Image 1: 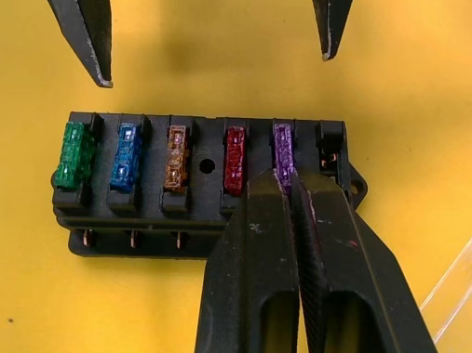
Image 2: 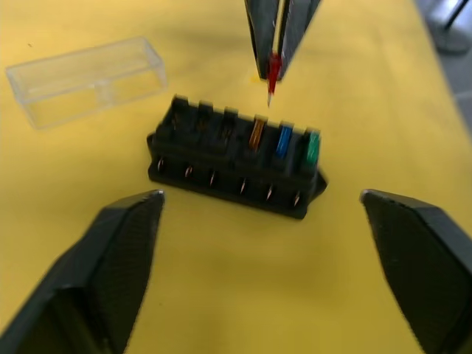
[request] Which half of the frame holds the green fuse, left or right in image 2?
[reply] Right
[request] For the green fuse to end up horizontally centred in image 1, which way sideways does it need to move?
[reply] Right
